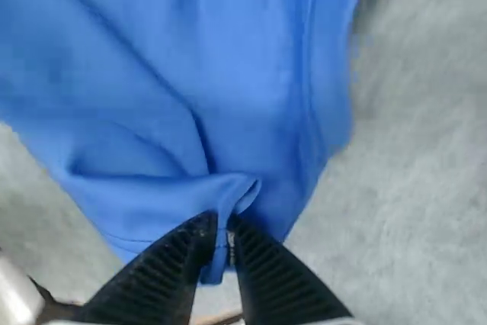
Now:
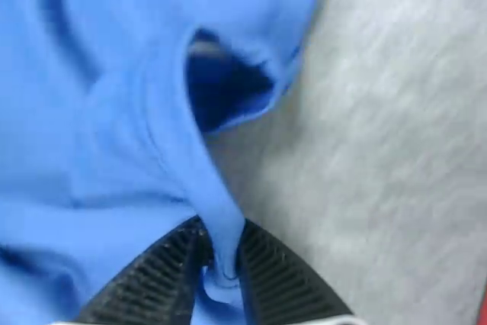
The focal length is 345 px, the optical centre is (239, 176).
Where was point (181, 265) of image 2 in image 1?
on the gripper
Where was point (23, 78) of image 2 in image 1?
out of view
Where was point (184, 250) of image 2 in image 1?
on the gripper
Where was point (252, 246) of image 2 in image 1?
on the gripper
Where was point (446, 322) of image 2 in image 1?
out of view
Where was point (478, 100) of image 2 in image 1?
out of view
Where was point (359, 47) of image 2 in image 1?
out of view
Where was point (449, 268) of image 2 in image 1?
out of view
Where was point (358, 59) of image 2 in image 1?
out of view
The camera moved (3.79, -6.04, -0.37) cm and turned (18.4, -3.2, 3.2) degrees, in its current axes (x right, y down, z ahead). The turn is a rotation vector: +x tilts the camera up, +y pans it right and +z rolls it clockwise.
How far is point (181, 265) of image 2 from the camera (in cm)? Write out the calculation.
Match in image 1: it moves with the camera, so can't triangulate
Depth by eye ≈ 10.3 cm
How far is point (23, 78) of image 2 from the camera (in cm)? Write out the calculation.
Match in image 1: out of view, so can't triangulate
Depth by eye ≈ 13.2 cm
